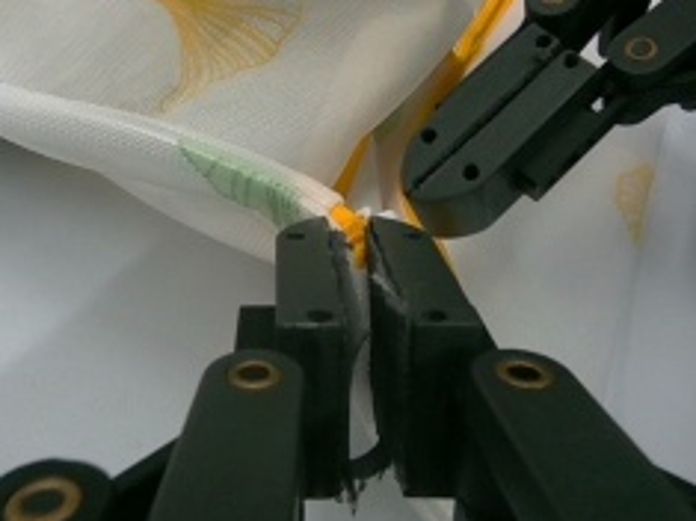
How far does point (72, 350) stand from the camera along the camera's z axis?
0.143 meters

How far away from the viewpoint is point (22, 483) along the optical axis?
0.185 feet

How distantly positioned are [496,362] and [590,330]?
145 millimetres

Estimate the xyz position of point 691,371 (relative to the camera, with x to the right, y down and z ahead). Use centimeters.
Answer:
(10.6, 3.4, 21.0)

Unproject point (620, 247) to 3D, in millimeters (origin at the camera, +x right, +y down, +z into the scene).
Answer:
(95, -5, 234)

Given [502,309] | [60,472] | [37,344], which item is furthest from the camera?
[502,309]

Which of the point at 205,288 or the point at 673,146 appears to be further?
the point at 673,146

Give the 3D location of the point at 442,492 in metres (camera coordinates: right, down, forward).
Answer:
(0.012, 0.029, 0.083)

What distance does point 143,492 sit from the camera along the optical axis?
6.4cm

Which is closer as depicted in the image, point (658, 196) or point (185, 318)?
point (185, 318)

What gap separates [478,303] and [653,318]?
6.5 cm

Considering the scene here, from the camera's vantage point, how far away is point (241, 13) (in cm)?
16.9

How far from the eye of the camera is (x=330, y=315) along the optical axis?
0.081 m

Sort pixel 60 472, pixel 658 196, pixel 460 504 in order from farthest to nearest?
1. pixel 658 196
2. pixel 460 504
3. pixel 60 472

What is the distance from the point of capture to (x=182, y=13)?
16.5 cm

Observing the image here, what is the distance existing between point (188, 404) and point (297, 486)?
9.5 centimetres

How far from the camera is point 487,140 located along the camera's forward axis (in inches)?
5.53

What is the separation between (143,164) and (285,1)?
0.079 metres

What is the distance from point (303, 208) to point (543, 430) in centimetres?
6.5

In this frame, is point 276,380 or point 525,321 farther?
point 525,321

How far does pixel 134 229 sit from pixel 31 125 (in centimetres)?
5.7

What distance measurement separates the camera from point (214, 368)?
7.1 cm

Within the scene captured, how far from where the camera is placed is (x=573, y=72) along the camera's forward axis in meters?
0.142
